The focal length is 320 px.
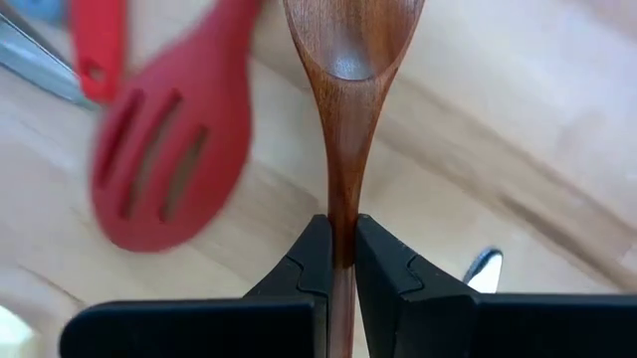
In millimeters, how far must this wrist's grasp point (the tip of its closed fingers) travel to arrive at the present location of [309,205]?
23

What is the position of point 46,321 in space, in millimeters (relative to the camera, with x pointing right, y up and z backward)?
(-112, -60, -133)

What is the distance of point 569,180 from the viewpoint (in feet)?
0.410

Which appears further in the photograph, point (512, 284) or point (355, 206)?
point (512, 284)

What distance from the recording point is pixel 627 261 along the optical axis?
12.9 centimetres

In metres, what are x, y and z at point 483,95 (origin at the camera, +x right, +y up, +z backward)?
(0.063, 0.031, -0.121)

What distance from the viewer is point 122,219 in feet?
0.381

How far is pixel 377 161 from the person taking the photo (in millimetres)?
124

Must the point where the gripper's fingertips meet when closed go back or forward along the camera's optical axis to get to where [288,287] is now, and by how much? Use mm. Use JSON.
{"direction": "back", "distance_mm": 48}

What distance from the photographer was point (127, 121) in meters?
0.109

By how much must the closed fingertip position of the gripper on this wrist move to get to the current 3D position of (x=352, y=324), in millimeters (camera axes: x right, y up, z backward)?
(2, -34, -6)

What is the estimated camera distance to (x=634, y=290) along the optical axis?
5.12 inches

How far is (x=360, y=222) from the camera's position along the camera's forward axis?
0.098 meters

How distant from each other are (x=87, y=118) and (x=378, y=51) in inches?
4.35

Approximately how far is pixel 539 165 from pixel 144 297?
0.166 m

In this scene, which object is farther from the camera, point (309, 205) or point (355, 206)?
point (309, 205)

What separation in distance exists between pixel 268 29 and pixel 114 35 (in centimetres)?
5.4

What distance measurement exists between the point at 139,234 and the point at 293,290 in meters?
0.087

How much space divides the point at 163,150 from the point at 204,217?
0.030 metres

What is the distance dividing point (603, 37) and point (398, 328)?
0.133 m

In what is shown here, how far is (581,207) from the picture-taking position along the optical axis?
0.126m

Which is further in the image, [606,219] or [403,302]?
[606,219]

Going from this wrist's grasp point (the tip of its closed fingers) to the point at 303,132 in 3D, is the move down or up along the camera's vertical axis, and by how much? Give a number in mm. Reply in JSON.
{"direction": "up", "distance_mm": 35}

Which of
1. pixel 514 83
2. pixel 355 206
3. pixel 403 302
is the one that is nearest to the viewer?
pixel 403 302

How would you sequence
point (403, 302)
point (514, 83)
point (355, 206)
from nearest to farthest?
point (403, 302) < point (355, 206) < point (514, 83)

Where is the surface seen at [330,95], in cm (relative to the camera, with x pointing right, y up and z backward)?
(0.4, 2.3, -9.1)

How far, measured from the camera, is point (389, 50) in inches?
3.53
